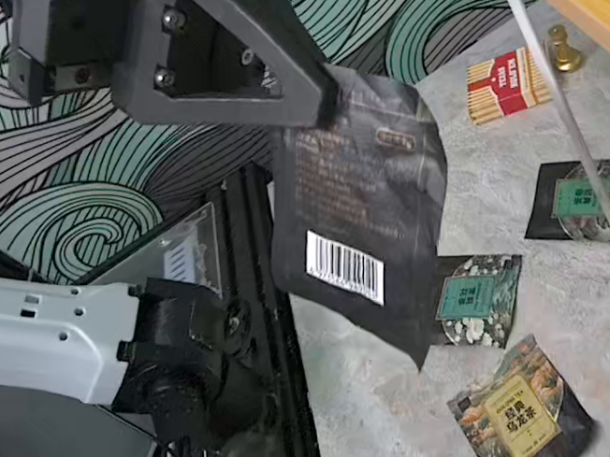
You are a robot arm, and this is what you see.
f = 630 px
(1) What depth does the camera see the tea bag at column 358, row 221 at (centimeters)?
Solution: 22.6 cm
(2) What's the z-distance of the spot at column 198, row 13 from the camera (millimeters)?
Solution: 240 mm
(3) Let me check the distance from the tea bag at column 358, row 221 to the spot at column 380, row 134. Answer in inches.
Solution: 1.3 in
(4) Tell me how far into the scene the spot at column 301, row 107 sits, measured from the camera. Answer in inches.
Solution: 8.7 in
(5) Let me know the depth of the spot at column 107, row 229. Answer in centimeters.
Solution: 82.9 cm
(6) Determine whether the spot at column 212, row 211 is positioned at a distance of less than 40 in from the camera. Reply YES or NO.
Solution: YES
